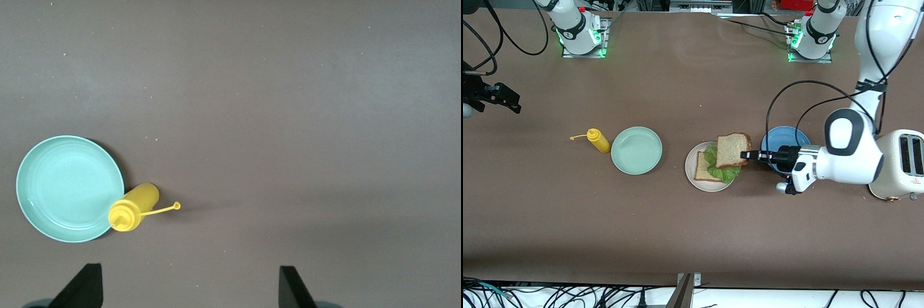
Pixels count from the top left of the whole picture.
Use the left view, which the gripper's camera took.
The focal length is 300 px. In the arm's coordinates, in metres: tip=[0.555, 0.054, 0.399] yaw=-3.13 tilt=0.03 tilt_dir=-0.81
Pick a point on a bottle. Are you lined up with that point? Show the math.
Bottle: pixel (132, 208)
Spot straight below the gripper: (210, 175)
Error right in the picture: about -0.107 m
Error up in the picture: about -0.027 m
Picture right, in the arm's axes = (cos(yaw), sin(yaw)) = (cos(-3.13), sin(-3.13)) = (-1.000, -0.012)
Picture up, in the arm's axes = (-sin(yaw), cos(yaw)) = (0.012, -1.000)
Move = error right * picture right + error up * picture up = -0.107 * (-1.000, -0.012) + (-0.027) * (0.012, -1.000) = (0.107, 0.028) m
Target = tip + move = (0.555, 0.054) + (0.107, 0.028) = (0.662, 0.082) m
Length of the move = sqrt(0.107^2 + 0.028^2) = 0.111 m
Lined up (within 0.02 m)? 0.111 >= 0.02, so no
